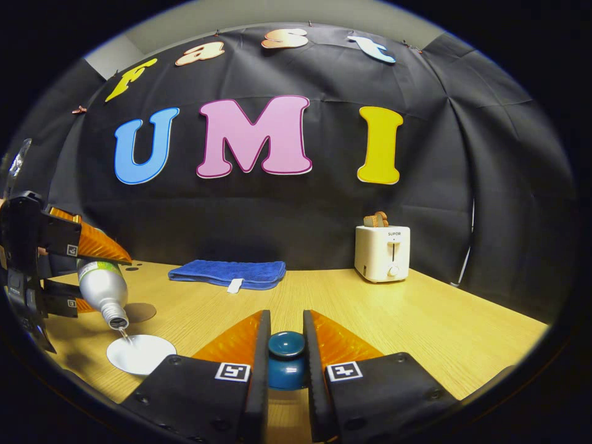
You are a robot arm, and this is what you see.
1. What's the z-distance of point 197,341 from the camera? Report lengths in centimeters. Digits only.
22.5
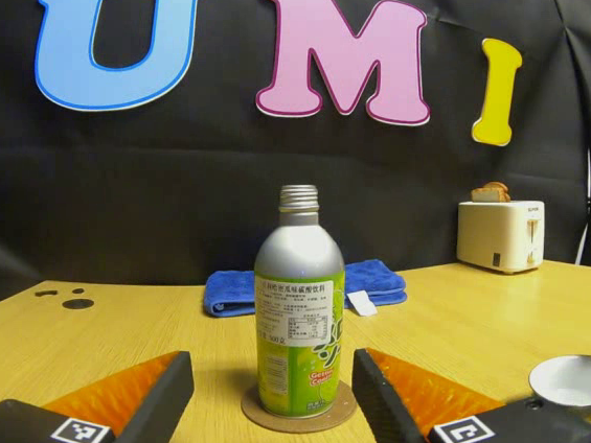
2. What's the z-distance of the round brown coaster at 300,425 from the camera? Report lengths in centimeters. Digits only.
21.9
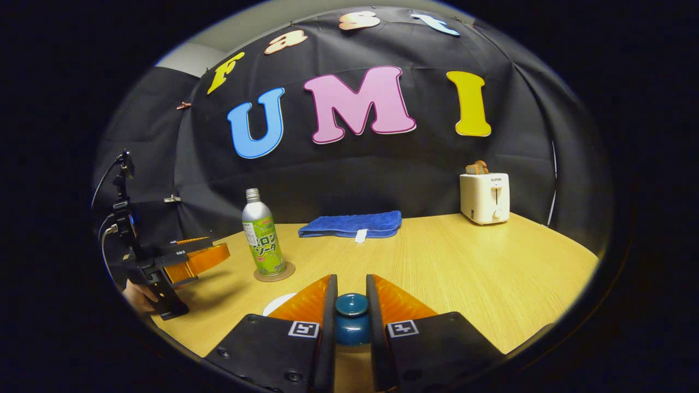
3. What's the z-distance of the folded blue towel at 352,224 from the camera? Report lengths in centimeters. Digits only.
65.3
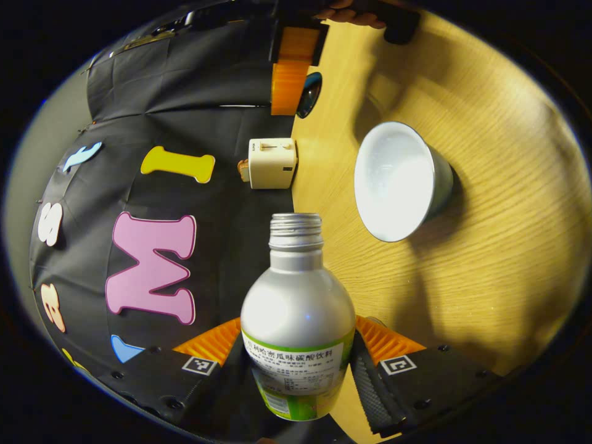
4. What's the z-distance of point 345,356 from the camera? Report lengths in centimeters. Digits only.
7.8
